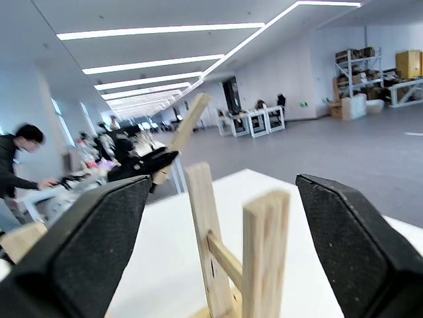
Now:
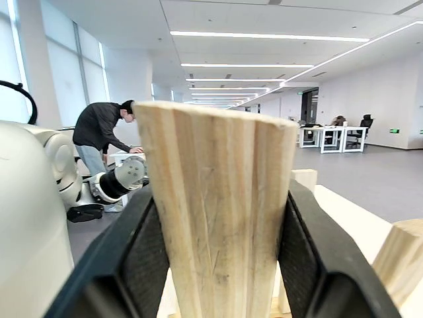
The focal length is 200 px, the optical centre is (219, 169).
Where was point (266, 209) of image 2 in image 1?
moved
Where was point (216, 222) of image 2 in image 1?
out of view
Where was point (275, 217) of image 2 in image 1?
moved
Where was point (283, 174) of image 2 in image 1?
moved
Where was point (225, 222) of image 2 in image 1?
out of view
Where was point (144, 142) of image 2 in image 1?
moved
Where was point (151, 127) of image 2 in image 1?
moved
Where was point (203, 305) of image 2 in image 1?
out of view
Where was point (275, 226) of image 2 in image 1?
moved
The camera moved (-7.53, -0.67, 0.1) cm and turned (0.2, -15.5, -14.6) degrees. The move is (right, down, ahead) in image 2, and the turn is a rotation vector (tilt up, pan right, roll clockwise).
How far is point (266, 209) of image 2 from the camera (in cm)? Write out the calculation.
In image 1: it moved, so can't triangulate
Depth by eye ≈ 6.9 cm
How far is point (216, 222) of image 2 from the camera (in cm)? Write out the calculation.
In image 1: out of view, so can't triangulate
Depth by eye ≈ 7.0 cm
